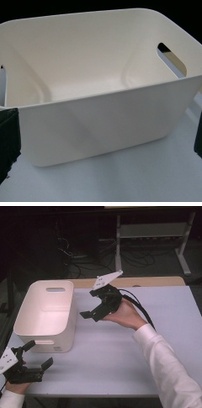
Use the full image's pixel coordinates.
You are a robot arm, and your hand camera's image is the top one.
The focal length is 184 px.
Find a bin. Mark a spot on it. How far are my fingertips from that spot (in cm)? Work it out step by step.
Where the fingertips would meet: at (103, 111), depth ≈ 11.2 cm
Bin: at (87, 76), depth ≈ 38.7 cm
Forward = object depth - fingertip depth = 38.7 - 11.2 = 27.5 cm
Right of the fingertips ≈ -1.1 cm
Down from the fingertips ≈ -5.9 cm
Distance = sqrt(forward^2 + right^2 + down^2) = sqrt(27.5^2 + (-1.1)^2 + (-5.9)^2) = 28.1 cm
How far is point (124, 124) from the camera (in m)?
0.229
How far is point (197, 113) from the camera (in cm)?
34.6
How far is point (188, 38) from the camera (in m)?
0.257
